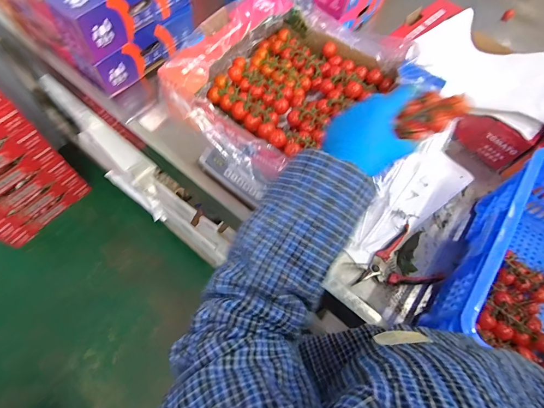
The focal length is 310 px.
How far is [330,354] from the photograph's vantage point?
358 millimetres

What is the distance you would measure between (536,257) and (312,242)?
24.41 inches

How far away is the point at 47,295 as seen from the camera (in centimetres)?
129.5

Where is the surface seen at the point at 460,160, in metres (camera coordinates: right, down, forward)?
(0.437, -0.101, 0.756)

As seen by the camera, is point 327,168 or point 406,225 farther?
point 406,225

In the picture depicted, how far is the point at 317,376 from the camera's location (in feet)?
1.11

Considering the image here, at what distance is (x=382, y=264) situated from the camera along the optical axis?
61.8cm

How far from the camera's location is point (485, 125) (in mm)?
725

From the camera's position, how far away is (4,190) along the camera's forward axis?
113.3 cm

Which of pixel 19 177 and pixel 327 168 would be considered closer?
pixel 327 168

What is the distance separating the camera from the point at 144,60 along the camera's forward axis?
0.74 metres

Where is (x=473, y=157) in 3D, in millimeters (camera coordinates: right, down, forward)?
(467, -109, 758)

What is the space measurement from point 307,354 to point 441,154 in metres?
0.60

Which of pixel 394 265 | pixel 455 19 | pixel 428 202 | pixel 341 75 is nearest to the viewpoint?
pixel 341 75

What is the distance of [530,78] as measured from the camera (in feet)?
2.89

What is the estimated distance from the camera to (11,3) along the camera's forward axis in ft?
2.21

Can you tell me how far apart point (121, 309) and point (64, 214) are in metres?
0.53

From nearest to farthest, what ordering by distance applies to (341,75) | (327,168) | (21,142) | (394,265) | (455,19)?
(327,168), (341,75), (394,265), (455,19), (21,142)

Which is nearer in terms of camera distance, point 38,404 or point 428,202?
point 428,202

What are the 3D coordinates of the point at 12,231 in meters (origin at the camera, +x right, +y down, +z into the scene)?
(-1.105, 0.117, 1.256)

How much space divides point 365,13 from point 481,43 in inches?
12.73

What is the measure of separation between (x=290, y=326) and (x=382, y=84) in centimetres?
49.6

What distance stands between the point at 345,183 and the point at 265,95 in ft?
1.07
